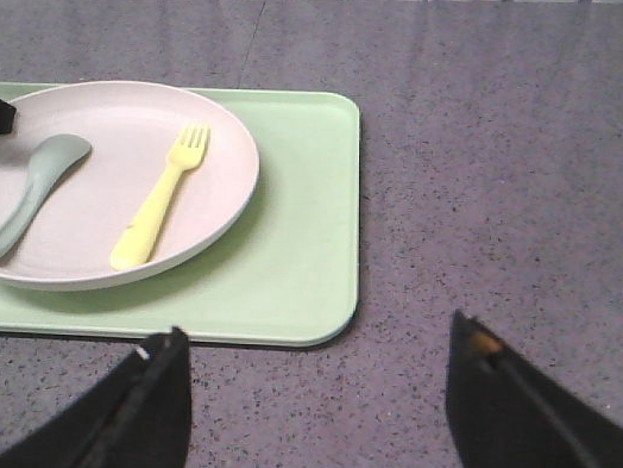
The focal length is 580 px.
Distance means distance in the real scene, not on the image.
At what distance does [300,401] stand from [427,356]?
0.078 meters

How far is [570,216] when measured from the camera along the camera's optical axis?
1.385ft

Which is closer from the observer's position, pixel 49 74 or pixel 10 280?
pixel 10 280

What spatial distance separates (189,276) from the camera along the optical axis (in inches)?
14.96

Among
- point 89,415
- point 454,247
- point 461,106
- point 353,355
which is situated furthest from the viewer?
point 461,106

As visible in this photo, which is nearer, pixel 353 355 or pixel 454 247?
pixel 353 355

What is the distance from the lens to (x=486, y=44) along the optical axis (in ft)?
1.985

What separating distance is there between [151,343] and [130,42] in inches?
22.95

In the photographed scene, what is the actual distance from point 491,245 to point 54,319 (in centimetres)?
28.5

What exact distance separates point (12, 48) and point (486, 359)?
2.142ft

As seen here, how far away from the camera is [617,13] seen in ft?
2.146

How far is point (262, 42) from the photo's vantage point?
61.7cm

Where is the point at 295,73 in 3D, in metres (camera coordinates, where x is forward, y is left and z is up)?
(0.569, 0.016, 0.158)

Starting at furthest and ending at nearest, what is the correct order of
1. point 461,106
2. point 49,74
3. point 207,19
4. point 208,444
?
1. point 207,19
2. point 49,74
3. point 461,106
4. point 208,444

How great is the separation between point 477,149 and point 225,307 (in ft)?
0.817

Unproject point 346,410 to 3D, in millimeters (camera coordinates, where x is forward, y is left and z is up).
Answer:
(318, -19, -94)

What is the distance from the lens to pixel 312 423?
31.3cm

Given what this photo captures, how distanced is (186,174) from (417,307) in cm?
20.4

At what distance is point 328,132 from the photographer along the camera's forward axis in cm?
49.1

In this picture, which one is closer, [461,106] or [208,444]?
[208,444]

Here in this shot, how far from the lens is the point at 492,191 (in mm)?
441

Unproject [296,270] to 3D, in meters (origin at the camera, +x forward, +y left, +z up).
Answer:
(0.384, 0.010, -0.024)

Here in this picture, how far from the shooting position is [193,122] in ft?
1.566
